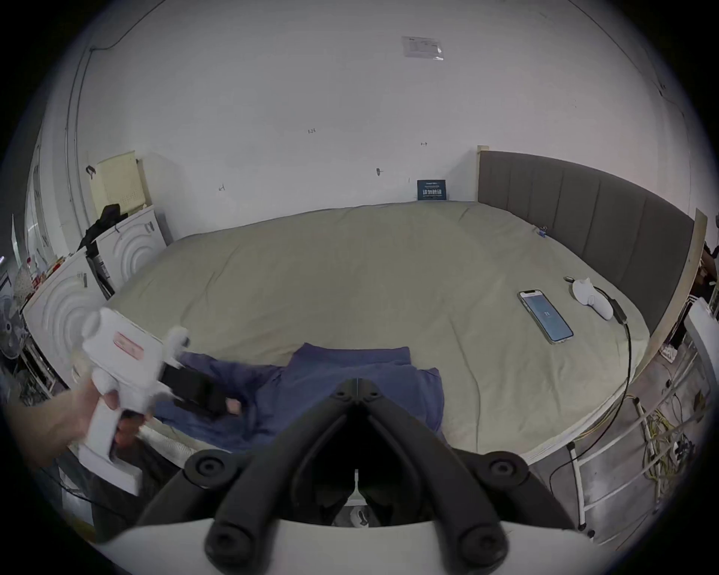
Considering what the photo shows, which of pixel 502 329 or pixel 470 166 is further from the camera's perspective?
pixel 470 166

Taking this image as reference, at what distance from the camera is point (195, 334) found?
1.193 feet

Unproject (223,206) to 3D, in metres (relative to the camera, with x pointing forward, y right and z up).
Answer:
(1.135, -0.887, 0.530)

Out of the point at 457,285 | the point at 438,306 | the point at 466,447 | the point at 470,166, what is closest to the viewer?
the point at 466,447

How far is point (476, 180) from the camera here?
106.0cm

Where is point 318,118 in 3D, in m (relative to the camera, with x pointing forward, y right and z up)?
(0.893, -0.222, 0.906)

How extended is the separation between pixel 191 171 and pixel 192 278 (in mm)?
989

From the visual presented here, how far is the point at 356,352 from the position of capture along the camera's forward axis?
0.994 feet

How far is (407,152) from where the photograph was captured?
3.311ft

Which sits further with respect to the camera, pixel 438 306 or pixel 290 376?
pixel 438 306

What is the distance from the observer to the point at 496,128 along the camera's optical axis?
0.867 meters

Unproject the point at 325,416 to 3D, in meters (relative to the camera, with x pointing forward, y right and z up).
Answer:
(0.073, -0.013, -0.050)

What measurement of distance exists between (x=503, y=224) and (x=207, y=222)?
168.5cm

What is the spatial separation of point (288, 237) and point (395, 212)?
482 millimetres

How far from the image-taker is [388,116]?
89.5 centimetres

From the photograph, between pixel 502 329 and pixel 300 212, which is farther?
pixel 300 212

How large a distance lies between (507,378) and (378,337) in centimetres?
21.0

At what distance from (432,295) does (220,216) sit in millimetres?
1404

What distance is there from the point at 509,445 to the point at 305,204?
1.308m

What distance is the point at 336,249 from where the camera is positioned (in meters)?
0.623

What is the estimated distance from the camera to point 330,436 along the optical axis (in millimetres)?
65

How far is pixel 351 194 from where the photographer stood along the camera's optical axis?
1.142 metres

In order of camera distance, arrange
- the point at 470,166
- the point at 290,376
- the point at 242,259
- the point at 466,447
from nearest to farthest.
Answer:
the point at 466,447 → the point at 290,376 → the point at 242,259 → the point at 470,166
